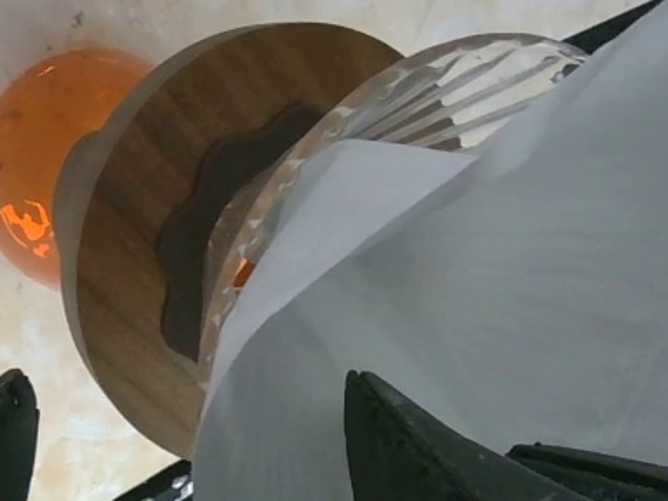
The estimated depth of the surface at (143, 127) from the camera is 13.8 cm.
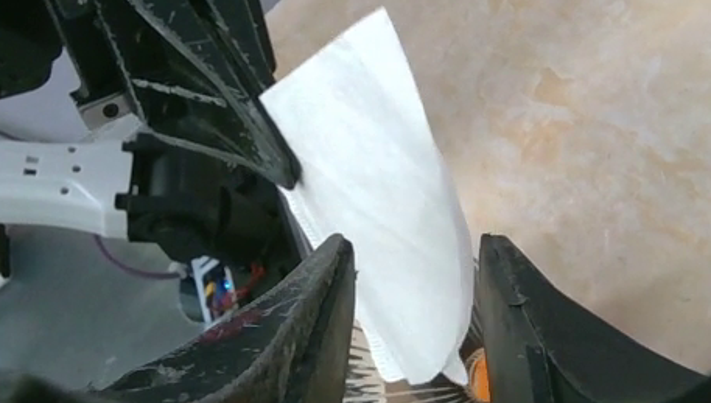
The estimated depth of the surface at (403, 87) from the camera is 15.7 cm.
